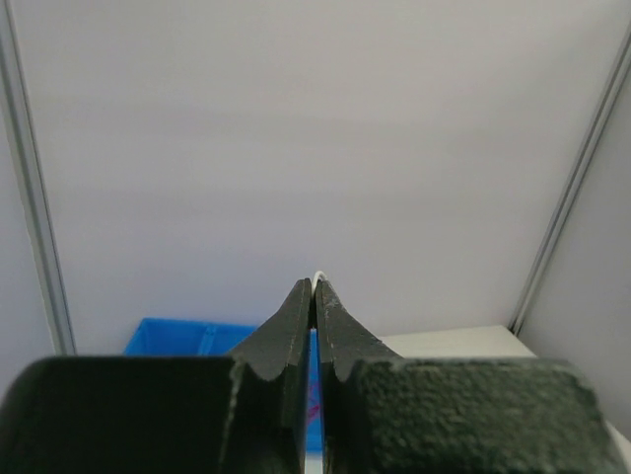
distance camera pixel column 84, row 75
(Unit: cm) around 62.1 cm
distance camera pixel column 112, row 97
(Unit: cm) around 64.5 cm
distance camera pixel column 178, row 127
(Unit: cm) around 69.4 cm
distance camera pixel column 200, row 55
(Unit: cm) around 65.1 cm
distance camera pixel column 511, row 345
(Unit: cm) around 108.3 cm
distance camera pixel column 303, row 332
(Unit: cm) around 9.6 cm
